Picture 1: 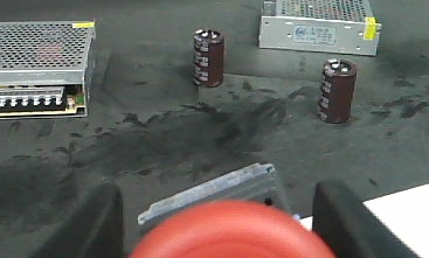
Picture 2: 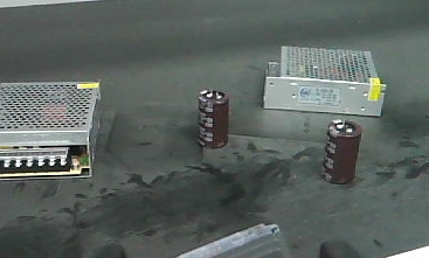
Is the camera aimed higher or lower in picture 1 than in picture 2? lower
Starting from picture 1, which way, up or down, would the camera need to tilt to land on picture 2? up
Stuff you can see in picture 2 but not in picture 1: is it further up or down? up
